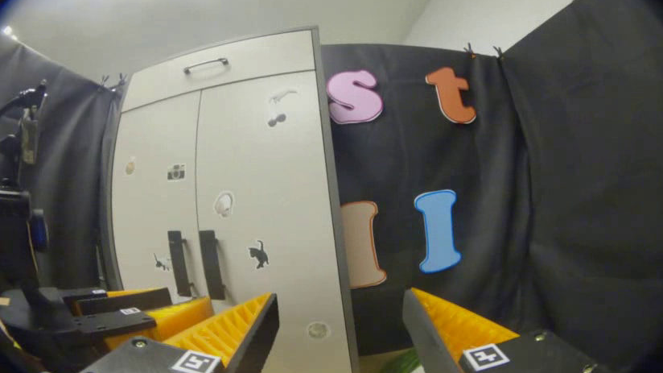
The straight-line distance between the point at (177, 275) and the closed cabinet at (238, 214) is 0.189 m.
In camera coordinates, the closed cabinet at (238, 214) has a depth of 0.457 m.
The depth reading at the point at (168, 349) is 0.065 m.
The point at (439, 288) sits 0.791 m from the camera.
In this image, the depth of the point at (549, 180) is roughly 0.721 m.
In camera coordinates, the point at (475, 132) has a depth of 0.864 m.
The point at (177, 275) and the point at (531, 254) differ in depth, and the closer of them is the point at (177, 275).
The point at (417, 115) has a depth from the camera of 0.862 m.
